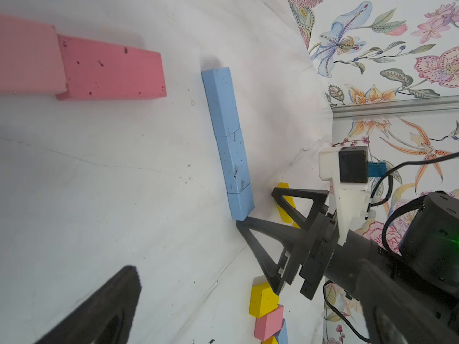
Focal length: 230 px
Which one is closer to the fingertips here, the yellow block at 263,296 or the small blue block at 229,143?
The small blue block

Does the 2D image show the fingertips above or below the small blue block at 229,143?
Below

